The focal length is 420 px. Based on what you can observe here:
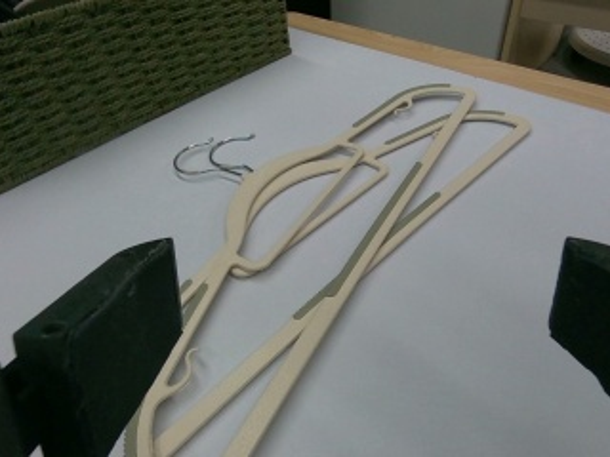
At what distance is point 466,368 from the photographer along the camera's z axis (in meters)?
0.212

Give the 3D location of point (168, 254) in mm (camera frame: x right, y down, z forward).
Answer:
(-28, 5, 88)

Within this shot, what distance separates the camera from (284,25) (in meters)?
0.499

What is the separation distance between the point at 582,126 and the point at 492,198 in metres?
0.135

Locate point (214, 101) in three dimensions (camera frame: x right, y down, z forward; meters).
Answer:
(-0.098, -0.138, 0.457)

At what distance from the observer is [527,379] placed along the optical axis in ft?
0.669

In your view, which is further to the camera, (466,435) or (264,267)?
(264,267)

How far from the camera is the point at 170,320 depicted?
8.8cm

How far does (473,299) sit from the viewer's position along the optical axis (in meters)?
0.242

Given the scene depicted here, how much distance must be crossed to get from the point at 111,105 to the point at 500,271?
0.371 m

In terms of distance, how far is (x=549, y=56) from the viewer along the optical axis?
1.665 m

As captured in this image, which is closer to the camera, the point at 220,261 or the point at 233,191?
the point at 220,261

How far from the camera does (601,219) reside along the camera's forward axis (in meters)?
0.273

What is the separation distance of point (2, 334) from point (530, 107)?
0.456 metres

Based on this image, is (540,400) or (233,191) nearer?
(540,400)

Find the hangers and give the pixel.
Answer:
(399,202)

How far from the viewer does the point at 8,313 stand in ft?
0.909

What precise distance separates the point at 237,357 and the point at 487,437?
13.4 centimetres
